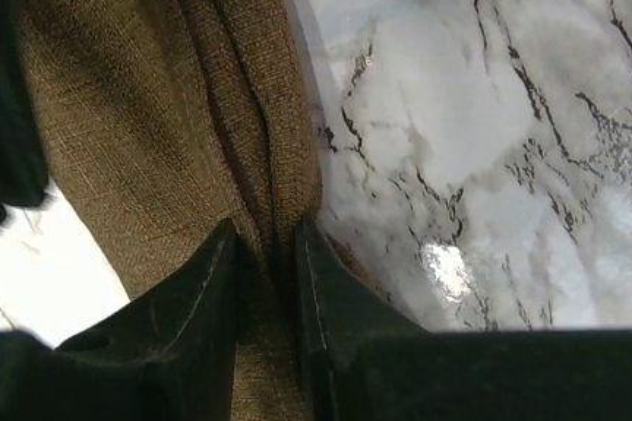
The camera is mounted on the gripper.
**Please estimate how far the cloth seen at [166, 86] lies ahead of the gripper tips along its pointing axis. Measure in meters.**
0.022

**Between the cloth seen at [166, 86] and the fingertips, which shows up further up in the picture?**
The cloth seen at [166, 86]

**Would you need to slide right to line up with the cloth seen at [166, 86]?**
No

